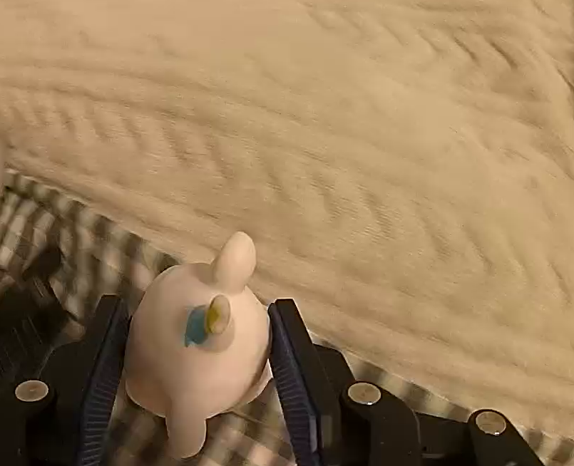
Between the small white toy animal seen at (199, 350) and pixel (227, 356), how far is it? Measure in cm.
approximately 0.7 cm
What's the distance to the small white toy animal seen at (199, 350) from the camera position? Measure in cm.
approximately 9.7 cm
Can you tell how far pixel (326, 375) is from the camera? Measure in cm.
approximately 8.7 cm
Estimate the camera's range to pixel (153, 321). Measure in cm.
approximately 10.2 cm
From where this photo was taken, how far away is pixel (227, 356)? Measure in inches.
approximately 3.9 in
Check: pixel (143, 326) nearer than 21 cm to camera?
yes
